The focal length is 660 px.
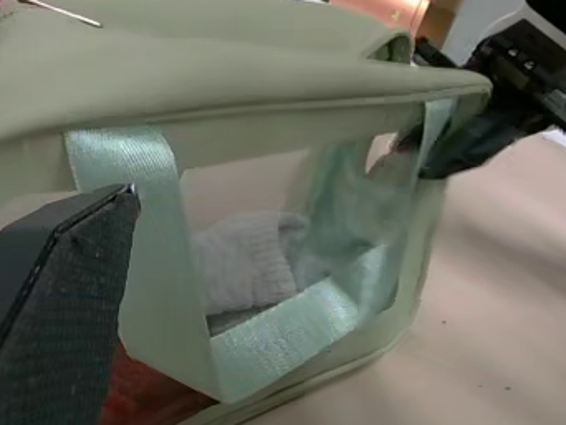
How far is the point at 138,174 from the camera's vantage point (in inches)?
6.27

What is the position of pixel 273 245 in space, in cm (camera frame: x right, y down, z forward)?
(-0.3, 1.5, 30.2)

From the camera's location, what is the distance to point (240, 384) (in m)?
0.228

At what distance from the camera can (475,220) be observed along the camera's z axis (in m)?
0.485

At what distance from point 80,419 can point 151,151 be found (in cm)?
9.2

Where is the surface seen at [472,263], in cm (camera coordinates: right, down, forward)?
(12.6, 3.3, 43.1)

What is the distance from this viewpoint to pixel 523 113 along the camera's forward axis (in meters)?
0.307

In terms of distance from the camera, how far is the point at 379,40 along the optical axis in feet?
0.854

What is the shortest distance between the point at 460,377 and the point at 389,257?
8.6 cm

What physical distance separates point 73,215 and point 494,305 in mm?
356

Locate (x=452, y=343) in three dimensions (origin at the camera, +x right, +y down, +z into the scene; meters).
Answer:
(0.093, 0.071, 0.357)

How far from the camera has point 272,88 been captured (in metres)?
0.186

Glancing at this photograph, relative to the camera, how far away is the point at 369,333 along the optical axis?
0.320 metres

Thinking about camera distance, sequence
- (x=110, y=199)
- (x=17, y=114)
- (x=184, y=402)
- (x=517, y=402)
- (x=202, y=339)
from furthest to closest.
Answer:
(x=517, y=402), (x=184, y=402), (x=202, y=339), (x=17, y=114), (x=110, y=199)

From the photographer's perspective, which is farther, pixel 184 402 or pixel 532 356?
pixel 532 356

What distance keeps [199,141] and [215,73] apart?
0.019 metres

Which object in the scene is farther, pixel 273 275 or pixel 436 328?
pixel 436 328

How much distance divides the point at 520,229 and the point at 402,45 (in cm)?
27.1

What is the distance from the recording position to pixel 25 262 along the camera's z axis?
0.072 m

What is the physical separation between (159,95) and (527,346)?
0.962ft

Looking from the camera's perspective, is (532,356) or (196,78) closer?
(196,78)

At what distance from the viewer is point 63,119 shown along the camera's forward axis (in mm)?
150

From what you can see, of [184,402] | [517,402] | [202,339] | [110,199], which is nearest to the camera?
[110,199]
